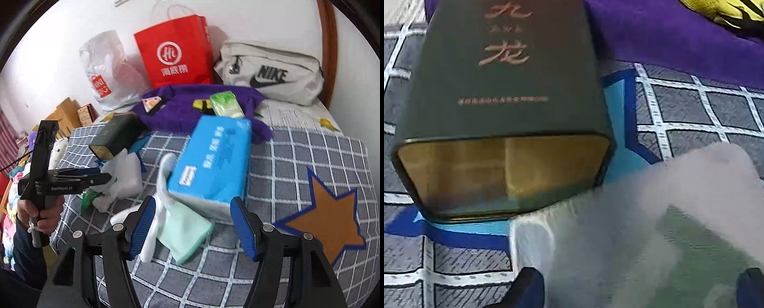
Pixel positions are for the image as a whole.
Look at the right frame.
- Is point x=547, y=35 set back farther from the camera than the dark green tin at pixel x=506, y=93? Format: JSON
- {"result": true}
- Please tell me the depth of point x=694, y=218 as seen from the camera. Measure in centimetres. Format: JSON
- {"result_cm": 12.6}
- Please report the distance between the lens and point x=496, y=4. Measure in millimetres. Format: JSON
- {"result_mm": 146}
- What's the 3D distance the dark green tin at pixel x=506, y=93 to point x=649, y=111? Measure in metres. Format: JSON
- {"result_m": 0.111}
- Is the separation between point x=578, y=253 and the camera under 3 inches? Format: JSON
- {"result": false}
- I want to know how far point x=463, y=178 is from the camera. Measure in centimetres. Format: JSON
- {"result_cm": 12.0}
